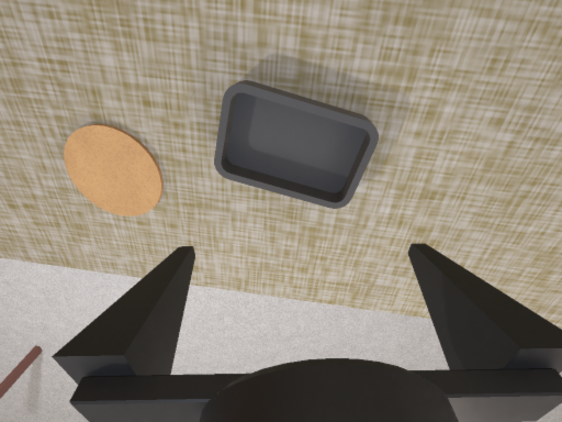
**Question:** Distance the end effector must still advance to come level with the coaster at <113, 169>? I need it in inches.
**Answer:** 5.2

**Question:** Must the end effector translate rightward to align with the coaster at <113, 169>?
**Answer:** No

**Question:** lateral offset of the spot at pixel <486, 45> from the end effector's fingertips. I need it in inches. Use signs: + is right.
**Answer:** +4.8

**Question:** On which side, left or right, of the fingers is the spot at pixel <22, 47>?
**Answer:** left

